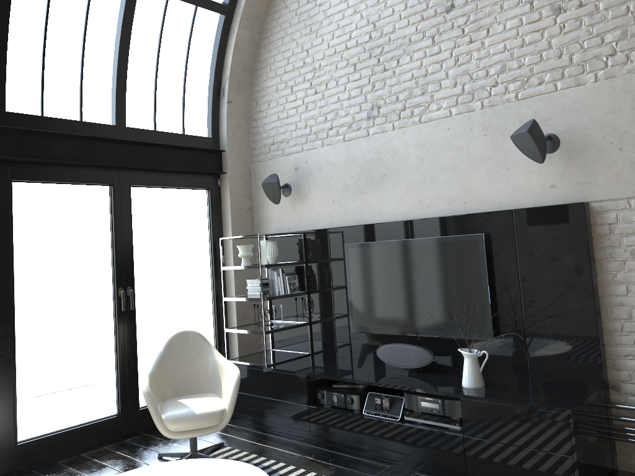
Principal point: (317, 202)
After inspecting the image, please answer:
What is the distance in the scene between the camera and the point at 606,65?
11.8 feet

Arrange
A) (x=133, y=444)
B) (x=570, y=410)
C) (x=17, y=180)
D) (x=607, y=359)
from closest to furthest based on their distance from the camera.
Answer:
(x=570, y=410)
(x=607, y=359)
(x=17, y=180)
(x=133, y=444)

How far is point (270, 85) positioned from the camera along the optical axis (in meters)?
5.78

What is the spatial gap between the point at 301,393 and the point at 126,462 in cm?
144

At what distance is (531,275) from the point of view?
12.5 ft

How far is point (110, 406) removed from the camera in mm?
5912

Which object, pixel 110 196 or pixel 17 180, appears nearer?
pixel 17 180

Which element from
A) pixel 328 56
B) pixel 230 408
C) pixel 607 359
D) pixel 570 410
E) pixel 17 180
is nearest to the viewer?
pixel 570 410

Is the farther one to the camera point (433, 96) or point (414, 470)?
point (433, 96)

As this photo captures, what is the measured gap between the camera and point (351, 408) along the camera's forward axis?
415 cm

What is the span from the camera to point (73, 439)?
4.44 meters

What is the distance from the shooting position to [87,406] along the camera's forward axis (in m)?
5.99

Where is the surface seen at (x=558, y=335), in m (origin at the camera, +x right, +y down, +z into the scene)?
(1.61, 0.89, 3.68)

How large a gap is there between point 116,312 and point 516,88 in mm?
3771

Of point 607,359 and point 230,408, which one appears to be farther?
point 230,408

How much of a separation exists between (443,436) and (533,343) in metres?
0.90

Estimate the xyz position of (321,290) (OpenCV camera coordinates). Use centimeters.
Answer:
(4, 83, 512)

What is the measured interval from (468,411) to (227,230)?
314cm

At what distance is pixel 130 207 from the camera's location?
5028mm

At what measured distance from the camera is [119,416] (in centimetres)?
474

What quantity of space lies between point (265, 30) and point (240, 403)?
12.4ft

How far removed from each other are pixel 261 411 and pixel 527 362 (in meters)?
2.27

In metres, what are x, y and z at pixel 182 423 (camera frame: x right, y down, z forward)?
(-0.94, 1.54, 3.83)
